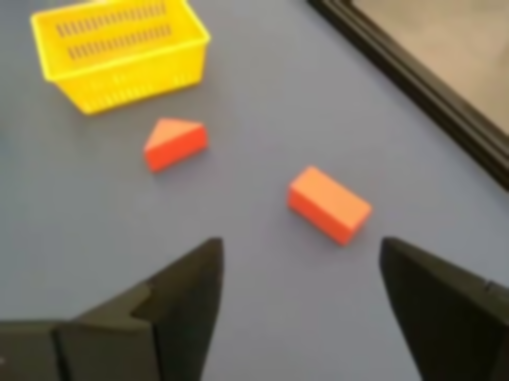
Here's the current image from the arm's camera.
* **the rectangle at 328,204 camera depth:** 26.3 centimetres
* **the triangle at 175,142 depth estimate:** 30.2 centimetres
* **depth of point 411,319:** 8.5 centimetres
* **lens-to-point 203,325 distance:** 8.4 centimetres
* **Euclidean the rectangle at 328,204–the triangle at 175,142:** 14.2 centimetres
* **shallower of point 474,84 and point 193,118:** point 193,118
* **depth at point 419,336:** 8.2 centimetres
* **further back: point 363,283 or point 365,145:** point 365,145
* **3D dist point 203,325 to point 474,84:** 206.3 centimetres
